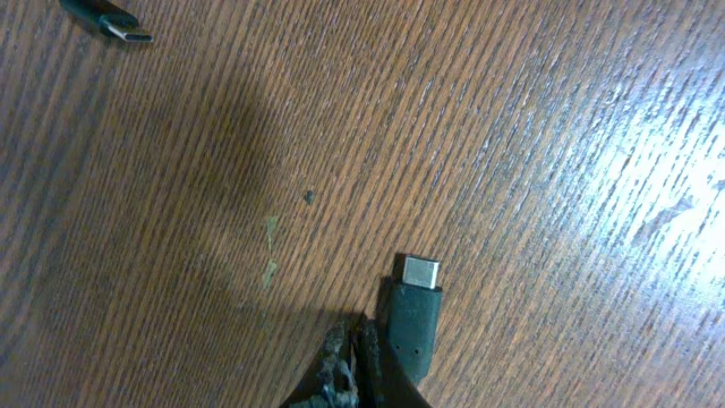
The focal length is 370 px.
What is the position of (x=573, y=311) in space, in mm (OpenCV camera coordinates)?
(53, 27, 90)

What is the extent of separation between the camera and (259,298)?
0.103m

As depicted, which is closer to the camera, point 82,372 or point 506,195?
point 506,195

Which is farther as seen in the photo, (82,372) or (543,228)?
(82,372)

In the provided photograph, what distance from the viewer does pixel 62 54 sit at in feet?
0.349

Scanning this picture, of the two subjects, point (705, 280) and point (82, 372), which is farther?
point (82, 372)

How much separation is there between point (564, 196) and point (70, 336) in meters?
0.148

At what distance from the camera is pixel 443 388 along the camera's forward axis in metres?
0.097

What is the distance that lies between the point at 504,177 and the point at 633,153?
3.0 centimetres

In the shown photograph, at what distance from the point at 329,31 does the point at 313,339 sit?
8.2 cm

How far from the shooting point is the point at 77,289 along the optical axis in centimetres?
11.2

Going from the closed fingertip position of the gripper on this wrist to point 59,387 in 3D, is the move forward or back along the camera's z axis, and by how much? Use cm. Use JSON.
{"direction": "forward", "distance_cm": 2.1}

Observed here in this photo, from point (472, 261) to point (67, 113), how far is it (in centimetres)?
12.3

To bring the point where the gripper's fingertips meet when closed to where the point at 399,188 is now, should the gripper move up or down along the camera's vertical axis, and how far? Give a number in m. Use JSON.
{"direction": "up", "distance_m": 0.038}

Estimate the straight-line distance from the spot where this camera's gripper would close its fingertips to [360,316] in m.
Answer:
0.006

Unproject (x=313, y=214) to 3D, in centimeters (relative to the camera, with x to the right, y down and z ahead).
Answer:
(-1.2, 0.3, 9.8)

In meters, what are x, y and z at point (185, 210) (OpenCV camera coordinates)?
(-0.049, 0.002, 0.104)

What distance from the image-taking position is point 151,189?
0.345 feet

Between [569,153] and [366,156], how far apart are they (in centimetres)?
4.9

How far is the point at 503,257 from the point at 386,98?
5.0 cm

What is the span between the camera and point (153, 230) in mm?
106

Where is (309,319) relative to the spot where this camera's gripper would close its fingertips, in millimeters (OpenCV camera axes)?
(-13, -3, 6)

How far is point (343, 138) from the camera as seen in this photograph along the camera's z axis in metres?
0.096

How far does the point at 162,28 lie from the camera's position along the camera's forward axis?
10.1cm

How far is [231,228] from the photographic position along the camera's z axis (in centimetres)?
10.2
